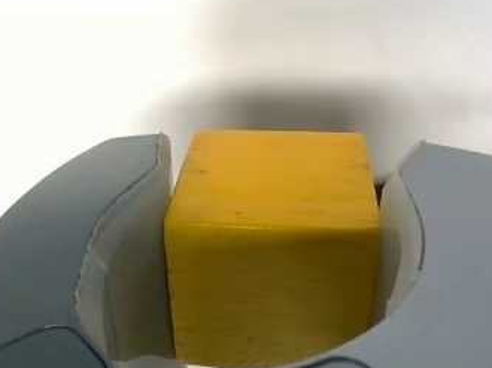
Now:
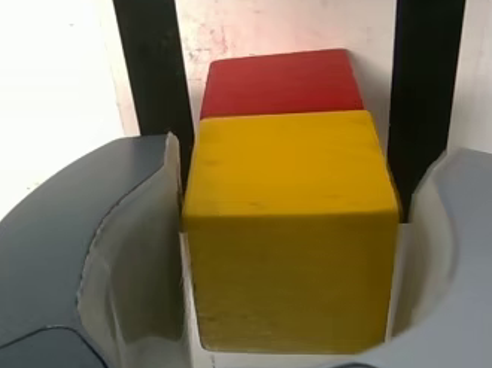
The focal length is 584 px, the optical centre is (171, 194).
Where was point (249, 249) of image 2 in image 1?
moved
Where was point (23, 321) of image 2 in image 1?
on the gripper
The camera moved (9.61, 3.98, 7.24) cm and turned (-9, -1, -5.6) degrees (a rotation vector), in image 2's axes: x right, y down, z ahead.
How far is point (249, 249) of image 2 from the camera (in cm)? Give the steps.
Same point in image 1: it moved, so can't triangulate
Depth by eye ~ 11.3 cm
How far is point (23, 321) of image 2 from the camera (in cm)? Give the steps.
Same point in image 1: it moves with the camera, so can't triangulate
Depth by eye ~ 7.7 cm
